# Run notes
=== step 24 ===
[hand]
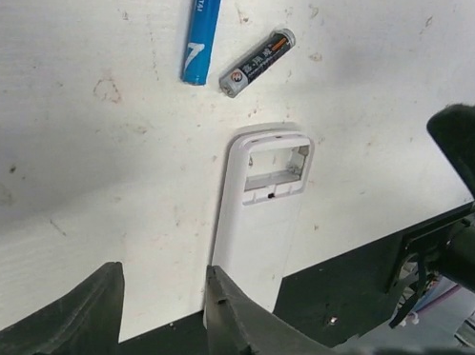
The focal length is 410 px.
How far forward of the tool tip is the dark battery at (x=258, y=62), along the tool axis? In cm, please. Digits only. 9.8
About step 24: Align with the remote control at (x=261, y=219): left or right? right
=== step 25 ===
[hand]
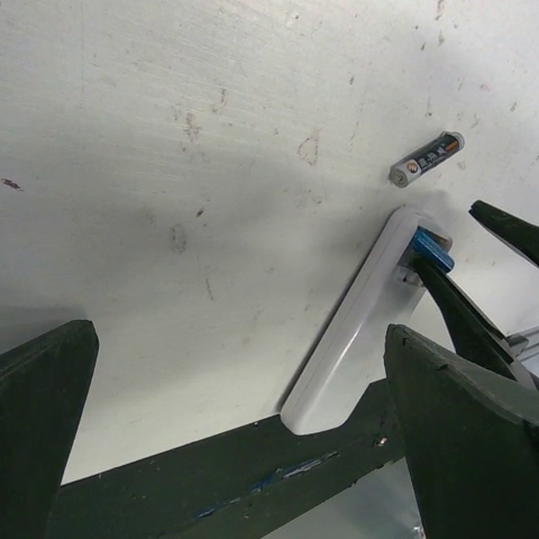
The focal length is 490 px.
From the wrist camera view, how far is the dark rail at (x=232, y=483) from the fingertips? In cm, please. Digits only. 16.7
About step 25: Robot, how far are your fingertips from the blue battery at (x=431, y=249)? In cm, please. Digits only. 12.9
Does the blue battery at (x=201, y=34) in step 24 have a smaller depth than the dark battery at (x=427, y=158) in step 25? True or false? true
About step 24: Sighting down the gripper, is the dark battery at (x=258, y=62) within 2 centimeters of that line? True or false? false
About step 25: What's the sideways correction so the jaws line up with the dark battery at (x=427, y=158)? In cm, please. right: 8.2
